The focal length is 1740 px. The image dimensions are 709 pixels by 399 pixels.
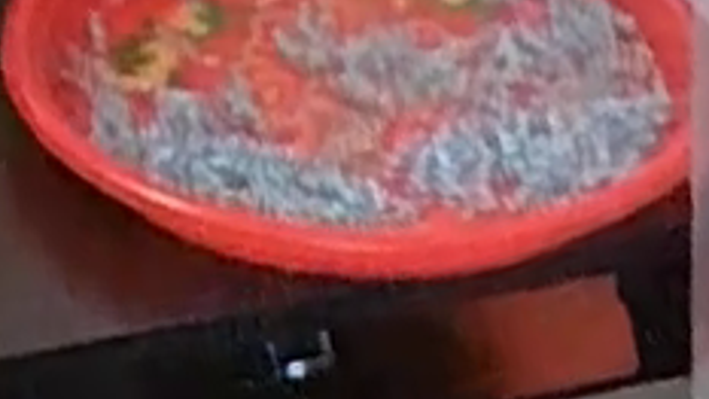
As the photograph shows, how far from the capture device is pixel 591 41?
623mm

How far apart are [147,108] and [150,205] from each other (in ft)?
0.291

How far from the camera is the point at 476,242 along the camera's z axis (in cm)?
55.1

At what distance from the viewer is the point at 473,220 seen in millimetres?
560

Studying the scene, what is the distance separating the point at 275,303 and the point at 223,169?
0.047m

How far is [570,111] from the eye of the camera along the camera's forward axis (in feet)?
1.954

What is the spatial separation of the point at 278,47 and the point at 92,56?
2.65 inches

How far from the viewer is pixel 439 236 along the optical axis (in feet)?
1.795

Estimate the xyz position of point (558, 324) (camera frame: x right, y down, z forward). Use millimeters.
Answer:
(66, 41, 576)

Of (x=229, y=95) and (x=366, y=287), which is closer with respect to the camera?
(x=366, y=287)

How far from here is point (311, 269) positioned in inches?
21.55

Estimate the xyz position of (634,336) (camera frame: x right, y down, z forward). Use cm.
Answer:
(9.2, 4.5, 58.3)

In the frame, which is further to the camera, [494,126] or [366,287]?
[494,126]

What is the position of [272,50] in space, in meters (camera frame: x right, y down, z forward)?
(-0.030, -0.054, 0.631)

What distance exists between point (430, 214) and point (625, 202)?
6.2 centimetres

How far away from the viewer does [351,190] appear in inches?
22.29

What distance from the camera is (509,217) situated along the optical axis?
55.7 cm

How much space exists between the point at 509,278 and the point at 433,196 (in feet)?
0.127

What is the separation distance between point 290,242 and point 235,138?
0.051 meters

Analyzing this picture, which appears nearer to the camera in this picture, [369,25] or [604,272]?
[604,272]

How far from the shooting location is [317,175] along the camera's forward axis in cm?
56.9
